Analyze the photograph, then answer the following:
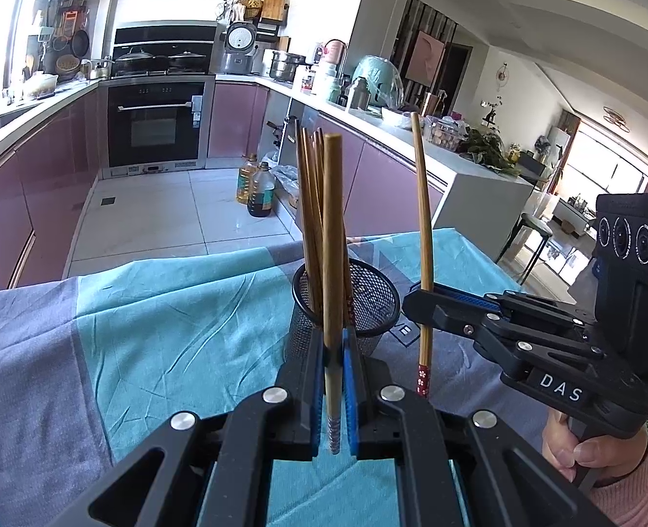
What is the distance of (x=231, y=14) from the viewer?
183.2cm

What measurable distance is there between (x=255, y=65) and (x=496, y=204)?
2.234 m

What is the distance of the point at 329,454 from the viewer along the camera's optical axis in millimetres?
213

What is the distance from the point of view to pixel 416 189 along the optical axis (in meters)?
0.863

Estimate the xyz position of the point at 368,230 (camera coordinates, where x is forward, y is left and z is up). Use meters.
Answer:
(1.123, -0.168, 0.126)

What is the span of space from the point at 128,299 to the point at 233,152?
7.631ft

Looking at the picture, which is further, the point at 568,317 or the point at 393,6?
the point at 393,6

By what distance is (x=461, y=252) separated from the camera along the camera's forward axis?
533 mm

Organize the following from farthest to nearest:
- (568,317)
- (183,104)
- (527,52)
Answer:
1. (527,52)
2. (183,104)
3. (568,317)

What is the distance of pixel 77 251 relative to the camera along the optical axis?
4.046 ft

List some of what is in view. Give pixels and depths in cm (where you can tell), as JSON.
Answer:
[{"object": "stool", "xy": [534, 233]}, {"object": "cup", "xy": [372, 296], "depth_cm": 26.4}, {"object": "oven", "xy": [155, 121], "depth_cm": 181.5}]

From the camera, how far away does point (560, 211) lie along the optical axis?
347.8 centimetres

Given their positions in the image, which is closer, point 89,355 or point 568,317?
point 568,317

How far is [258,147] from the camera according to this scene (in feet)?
6.901

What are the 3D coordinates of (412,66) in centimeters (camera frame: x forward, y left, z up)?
(305.5, -110.9, 248.3)

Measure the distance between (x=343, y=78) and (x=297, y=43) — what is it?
35.94 inches

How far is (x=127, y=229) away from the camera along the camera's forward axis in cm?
148.8

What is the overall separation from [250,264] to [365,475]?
0.270 meters
